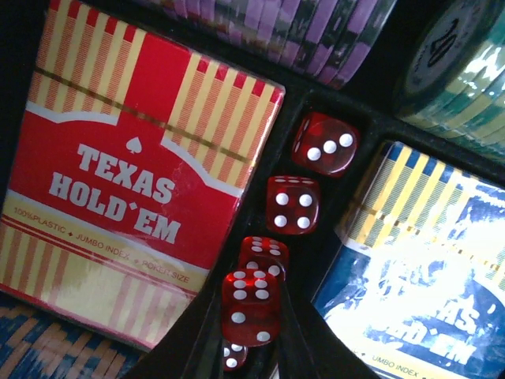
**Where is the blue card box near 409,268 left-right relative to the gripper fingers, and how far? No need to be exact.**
Right: 5 centimeters

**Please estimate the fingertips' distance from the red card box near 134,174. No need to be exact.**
~5 centimeters

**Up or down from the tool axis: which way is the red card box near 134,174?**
Up

